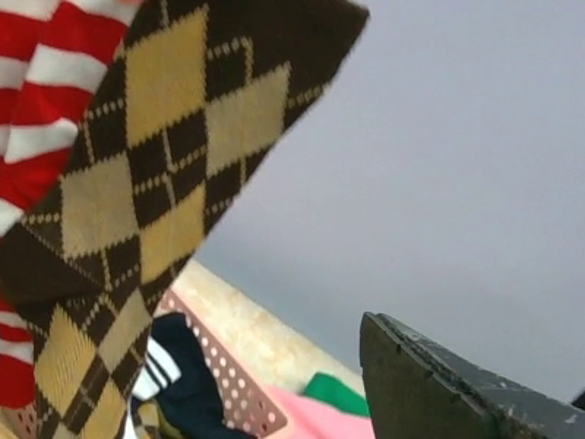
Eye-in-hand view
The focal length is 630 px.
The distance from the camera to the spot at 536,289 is 80.1 cm.
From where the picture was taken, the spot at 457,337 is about 85.4 cm away.
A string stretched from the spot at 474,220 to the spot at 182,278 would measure 37.2 cm.
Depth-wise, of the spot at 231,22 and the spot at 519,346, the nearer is the spot at 231,22.
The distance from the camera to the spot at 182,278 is 84.3 cm.
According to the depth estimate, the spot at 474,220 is 80.5 cm from the camera.
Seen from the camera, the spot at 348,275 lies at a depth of 89.1 cm.
